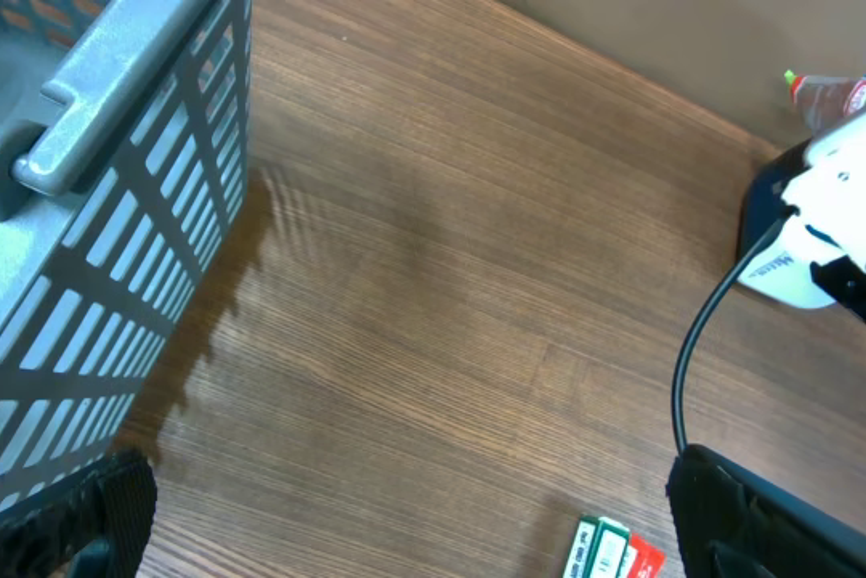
With respect to the fingers, the basket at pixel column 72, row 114 is located on the left.
Ignoring sideways offset, the basket is ahead of the fingertips along the gripper's axis by 1.6 inches.
Seen from the hand camera, aiming at the basket calls for a shift up.
